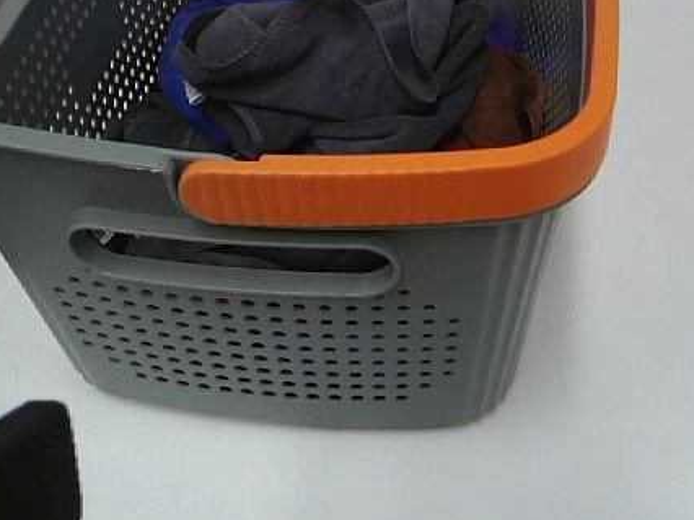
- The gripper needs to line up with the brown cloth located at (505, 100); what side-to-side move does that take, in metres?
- 0.068 metres to the right.
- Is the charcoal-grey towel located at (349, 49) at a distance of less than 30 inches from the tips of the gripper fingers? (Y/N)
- Y
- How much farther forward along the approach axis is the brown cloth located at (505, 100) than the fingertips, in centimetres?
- 34.8 centimetres along the approach axis.
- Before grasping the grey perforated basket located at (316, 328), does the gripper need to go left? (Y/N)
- Y
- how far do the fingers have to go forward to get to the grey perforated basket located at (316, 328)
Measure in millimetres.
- 191 millimetres from the fingertips.
